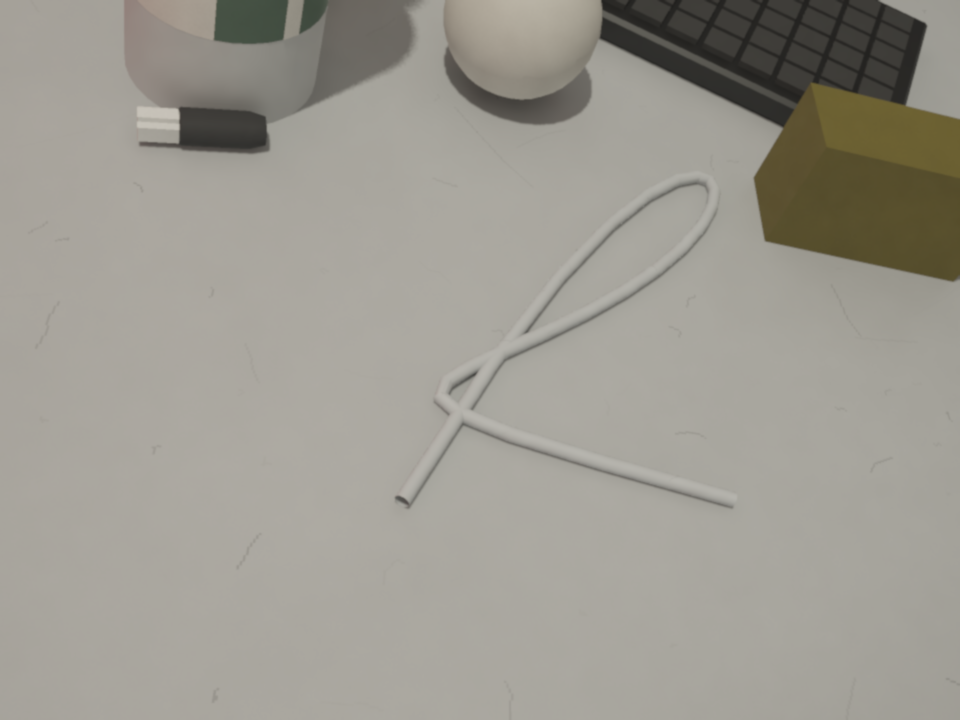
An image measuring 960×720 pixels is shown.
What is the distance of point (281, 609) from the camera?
0.31m

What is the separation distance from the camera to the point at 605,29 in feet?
1.70

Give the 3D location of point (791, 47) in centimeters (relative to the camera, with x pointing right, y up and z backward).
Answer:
(15.1, 15.2, -52.9)

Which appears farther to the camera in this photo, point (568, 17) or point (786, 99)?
point (786, 99)

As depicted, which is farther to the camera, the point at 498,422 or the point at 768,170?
the point at 768,170

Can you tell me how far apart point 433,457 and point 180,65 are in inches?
6.99

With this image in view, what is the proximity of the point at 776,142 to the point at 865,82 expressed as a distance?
0.300ft

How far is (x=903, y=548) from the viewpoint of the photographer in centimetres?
38.0

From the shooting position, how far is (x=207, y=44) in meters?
0.39

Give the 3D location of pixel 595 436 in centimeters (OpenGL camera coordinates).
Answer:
(4.0, -2.6, -37.6)

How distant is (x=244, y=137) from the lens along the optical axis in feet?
1.34

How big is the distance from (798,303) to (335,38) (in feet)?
0.74

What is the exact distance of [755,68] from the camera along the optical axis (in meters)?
0.51

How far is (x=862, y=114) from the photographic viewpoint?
0.44 meters

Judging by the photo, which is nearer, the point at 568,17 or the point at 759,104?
the point at 568,17

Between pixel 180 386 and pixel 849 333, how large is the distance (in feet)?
0.86

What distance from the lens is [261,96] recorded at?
416 mm
